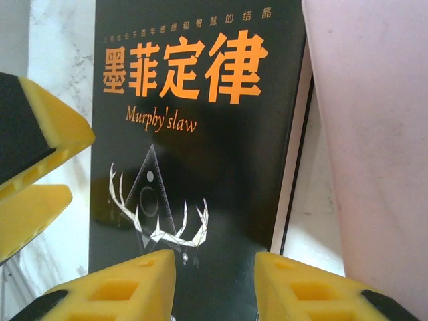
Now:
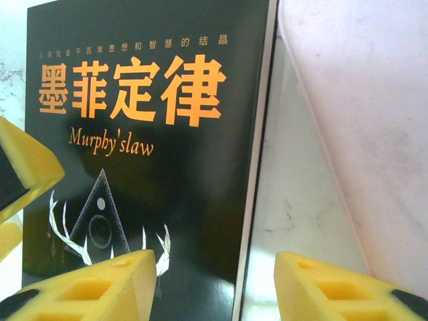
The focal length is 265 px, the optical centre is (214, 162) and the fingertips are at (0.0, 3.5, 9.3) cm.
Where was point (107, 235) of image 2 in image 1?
[154, 205]
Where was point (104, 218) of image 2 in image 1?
[152, 189]
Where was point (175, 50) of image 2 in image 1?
[219, 27]
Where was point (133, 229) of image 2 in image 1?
[176, 201]
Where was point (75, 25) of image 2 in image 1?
[132, 9]
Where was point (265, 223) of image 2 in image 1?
[304, 206]
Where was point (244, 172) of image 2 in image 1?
[281, 153]
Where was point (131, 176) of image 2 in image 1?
[176, 152]
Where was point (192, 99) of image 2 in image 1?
[234, 77]
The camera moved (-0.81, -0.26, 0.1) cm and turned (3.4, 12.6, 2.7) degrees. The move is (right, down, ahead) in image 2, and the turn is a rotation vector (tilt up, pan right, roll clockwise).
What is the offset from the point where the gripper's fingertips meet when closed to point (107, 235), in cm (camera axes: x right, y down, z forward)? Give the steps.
Match in image 1: (154, 205)
Lens distortion: small, but the shift is too small to rely on once the turn is undone
Estimated depth ≈ 13.0 cm
Right of the camera = (x - centre x) * depth / focal length = (107 - 214) * 13.0 / 265 = -5.2 cm
Down from the camera = (y - centre y) * depth / focal length = (235 - 162) * 13.0 / 265 = 3.6 cm
From the fingertips = (right, down, depth) - fingertips = (-5.2, 3.6, 13.0) - (0.0, 3.5, 9.3) = (-5.2, 0.1, 3.7) cm
If I closed now, would that point be between the fingertips? no
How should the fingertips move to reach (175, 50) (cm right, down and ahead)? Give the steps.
Match in image 1: (219, 27)
Lens distortion: small
Without the rotation = (219, 27) rotated by (-3.4, -12.6, -2.7) degrees = (155, 45)
Shift in x = 155 - 175 = -20 px
Pixels from centre = 155 - 214 = -59 px
Depth = (focal length * move right - pixels from centre * move ahead) / shift = (265 * (-0.81) - (-59) * 0.1) / (-20) = (-214.65 - (-5.9)) / (-20) = -208.75 / (-20) = 10.4 cm
Right of the camera = (x - centre x) * depth / focal length = (175 - 214) * 10.4 / 265 = -1.5 cm
Down from the camera = (y - centre y) * depth / focal length = (50 - 162) * 10.4 / 265 = -4.4 cm
From the fingertips = (right, down, depth) - fingertips = (-1.5, -4.4, 10.4) - (0.0, 3.5, 9.3) = (-1.5, -7.9, 1.1) cm
If I closed now, would that point be between the fingertips? no
